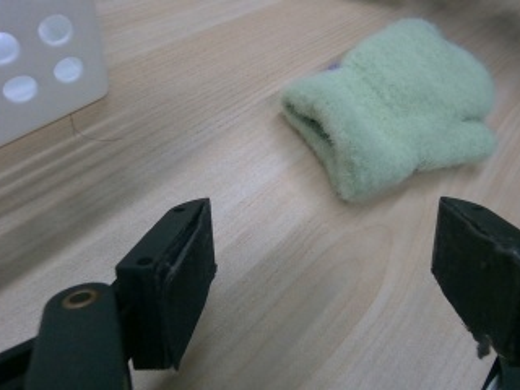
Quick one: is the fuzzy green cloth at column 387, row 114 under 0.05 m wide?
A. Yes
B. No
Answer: B
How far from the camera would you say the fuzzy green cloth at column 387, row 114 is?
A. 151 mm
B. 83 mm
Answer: A
